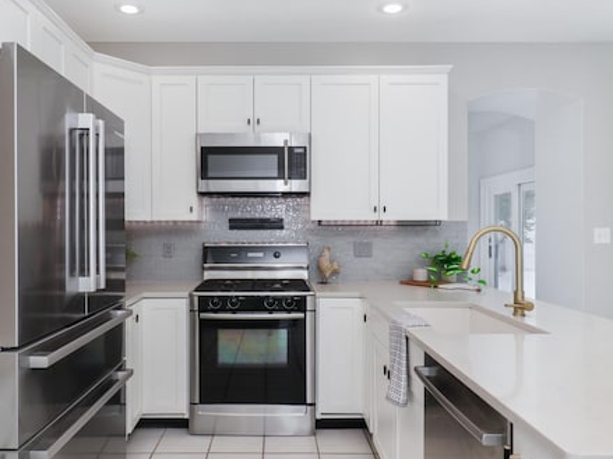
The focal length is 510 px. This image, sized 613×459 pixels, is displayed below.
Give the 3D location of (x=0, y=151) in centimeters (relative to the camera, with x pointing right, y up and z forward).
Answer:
(-80, 21, 128)

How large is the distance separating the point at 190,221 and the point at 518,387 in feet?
8.45

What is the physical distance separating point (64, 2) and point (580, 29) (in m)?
3.29

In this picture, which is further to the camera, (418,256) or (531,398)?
(418,256)

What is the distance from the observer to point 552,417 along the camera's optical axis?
0.99m

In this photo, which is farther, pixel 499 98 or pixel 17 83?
pixel 499 98

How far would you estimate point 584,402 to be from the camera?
109 centimetres

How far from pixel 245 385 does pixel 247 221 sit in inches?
46.0

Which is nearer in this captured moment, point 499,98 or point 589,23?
point 589,23

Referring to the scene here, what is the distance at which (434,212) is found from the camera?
3460 millimetres

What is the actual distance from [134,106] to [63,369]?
215 centimetres

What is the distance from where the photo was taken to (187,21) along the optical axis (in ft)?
10.7

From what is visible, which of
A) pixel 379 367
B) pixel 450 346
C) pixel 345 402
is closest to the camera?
pixel 450 346

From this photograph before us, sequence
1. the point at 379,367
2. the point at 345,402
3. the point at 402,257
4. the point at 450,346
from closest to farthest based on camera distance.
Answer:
the point at 450,346, the point at 379,367, the point at 345,402, the point at 402,257

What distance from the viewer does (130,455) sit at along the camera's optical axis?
276 cm

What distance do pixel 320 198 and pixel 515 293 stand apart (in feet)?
4.70

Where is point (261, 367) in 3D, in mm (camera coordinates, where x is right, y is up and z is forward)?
(-270, -827, 3023)

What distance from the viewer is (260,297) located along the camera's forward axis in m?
3.02

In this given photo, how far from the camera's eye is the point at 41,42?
244 cm

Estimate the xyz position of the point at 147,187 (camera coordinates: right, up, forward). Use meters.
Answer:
(-1.05, 0.27, 3.29)

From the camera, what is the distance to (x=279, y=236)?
3.70m

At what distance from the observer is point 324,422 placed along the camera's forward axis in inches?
126

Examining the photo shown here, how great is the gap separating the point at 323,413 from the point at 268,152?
1.68m
